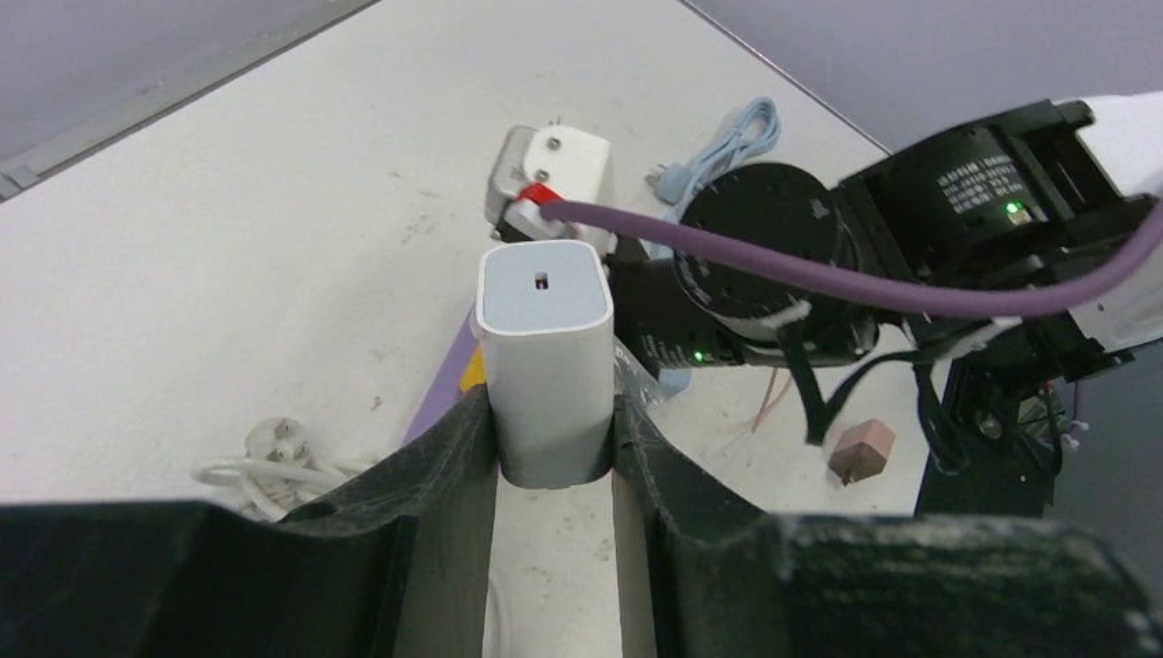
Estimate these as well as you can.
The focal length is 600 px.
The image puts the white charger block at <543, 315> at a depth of 11 cm.
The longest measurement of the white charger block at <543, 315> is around 5 cm.
